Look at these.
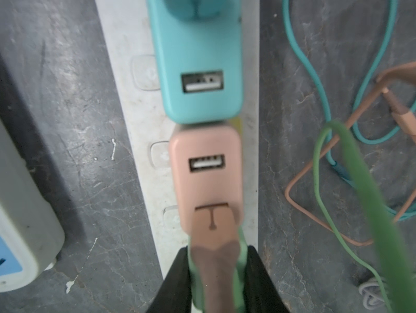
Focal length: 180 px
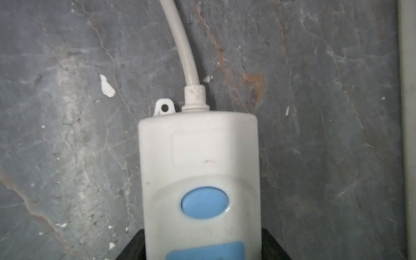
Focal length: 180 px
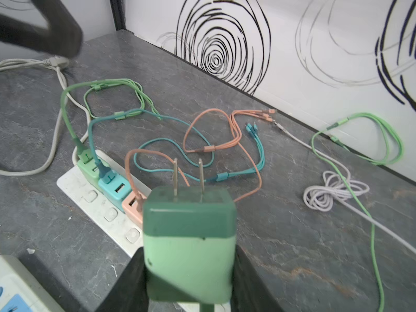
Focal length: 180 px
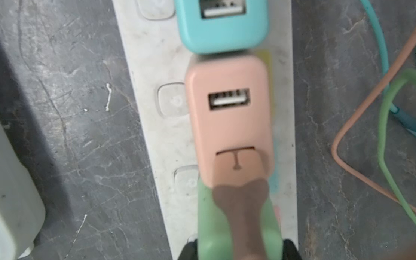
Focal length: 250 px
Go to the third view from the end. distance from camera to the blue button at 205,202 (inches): 2.7
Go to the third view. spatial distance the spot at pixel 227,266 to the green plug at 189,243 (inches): 0.8
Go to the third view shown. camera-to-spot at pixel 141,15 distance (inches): 23.5
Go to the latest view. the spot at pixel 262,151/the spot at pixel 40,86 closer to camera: spot at pixel 262,151
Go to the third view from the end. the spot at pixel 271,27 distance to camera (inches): 4.3
